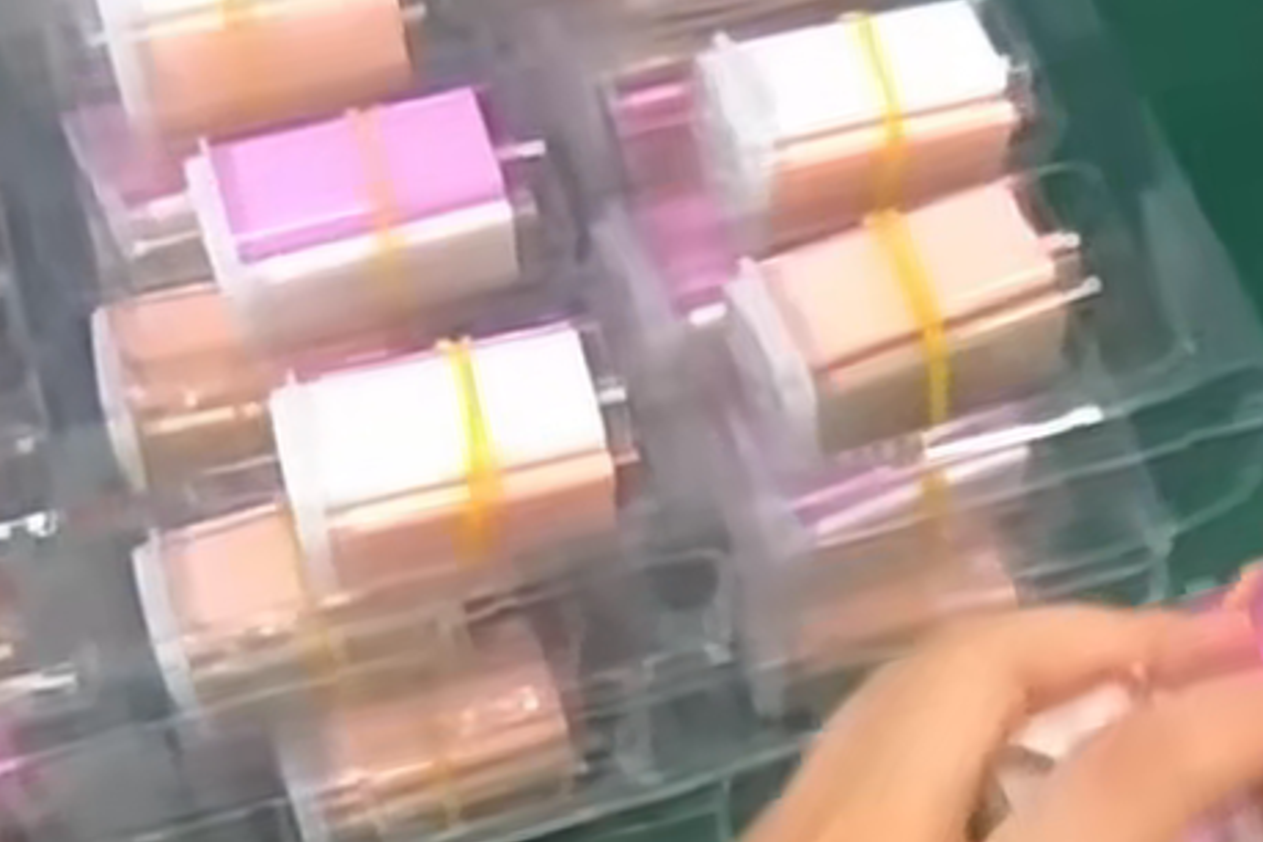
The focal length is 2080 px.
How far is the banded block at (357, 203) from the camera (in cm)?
38.7
